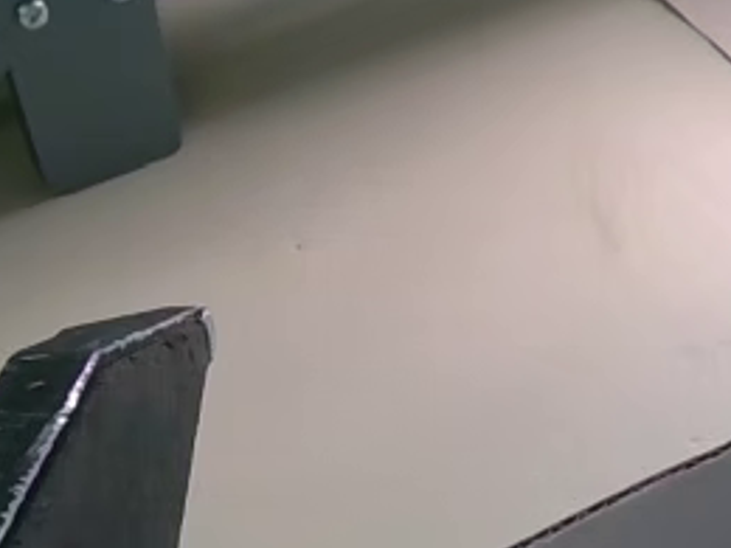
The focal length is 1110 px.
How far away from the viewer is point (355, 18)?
374 millimetres

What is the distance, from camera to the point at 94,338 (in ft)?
0.285

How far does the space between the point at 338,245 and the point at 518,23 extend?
0.411 feet

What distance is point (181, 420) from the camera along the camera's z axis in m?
0.097

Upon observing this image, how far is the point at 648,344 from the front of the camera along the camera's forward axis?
267mm

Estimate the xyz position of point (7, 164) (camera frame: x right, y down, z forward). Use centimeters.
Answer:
(-9.7, -3.0, 31.3)

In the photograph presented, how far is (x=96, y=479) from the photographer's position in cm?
7.5

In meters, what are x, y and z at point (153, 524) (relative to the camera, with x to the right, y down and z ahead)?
(-0.016, 0.019, 0.087)

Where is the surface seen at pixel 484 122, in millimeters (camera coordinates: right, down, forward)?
(37, -46, 334)

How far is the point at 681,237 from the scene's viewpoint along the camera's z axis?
0.296 meters

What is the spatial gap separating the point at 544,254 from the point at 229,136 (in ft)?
0.326

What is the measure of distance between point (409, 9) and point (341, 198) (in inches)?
3.94

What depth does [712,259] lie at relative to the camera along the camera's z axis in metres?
0.289

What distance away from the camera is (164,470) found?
9.1cm

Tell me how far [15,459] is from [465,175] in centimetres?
25.5

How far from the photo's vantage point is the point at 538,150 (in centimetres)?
32.4

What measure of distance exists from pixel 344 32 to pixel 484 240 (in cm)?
10.8
